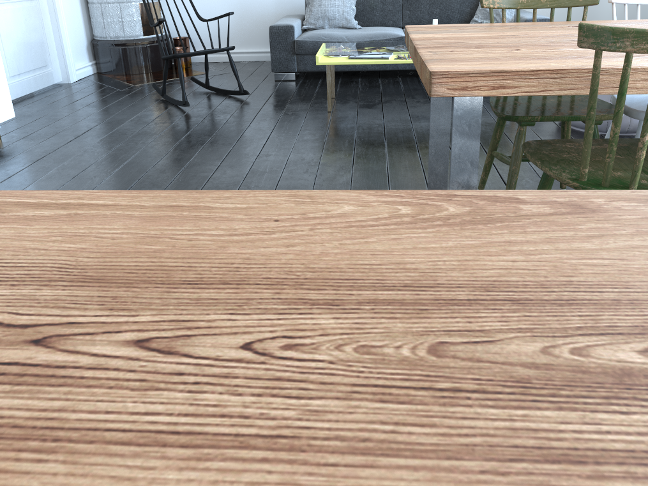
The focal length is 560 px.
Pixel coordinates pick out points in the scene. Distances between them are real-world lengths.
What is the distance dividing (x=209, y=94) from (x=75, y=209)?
4.50 m

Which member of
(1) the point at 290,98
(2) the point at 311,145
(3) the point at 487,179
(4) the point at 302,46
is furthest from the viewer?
(4) the point at 302,46

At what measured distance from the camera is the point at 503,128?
2258mm

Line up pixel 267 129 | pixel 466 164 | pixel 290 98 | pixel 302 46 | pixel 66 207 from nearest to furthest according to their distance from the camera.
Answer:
pixel 66 207 < pixel 466 164 < pixel 267 129 < pixel 290 98 < pixel 302 46

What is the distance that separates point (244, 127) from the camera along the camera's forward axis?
3522 mm

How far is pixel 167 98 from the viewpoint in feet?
14.0

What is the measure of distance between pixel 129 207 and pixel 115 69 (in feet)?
18.9

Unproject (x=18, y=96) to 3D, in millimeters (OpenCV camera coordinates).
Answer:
(-2479, -1183, 4447)

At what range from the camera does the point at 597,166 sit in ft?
4.75

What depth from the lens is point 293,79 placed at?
4.84 metres

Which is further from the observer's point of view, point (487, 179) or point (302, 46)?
point (302, 46)

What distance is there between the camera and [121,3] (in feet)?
16.7

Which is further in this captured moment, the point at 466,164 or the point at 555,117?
the point at 555,117

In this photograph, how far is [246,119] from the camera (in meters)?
3.69

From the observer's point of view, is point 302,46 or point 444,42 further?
point 302,46

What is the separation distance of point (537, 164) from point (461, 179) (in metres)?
0.22

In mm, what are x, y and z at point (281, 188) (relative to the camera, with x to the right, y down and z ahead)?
(-197, -252, 2576)

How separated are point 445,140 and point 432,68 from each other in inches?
36.8

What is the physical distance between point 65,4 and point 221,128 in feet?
8.74

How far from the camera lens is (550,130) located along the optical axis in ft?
10.7

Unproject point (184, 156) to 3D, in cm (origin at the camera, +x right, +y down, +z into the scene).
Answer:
(-76, -47, 303)

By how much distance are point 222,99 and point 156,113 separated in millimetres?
562

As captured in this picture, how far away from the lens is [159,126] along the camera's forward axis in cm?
361
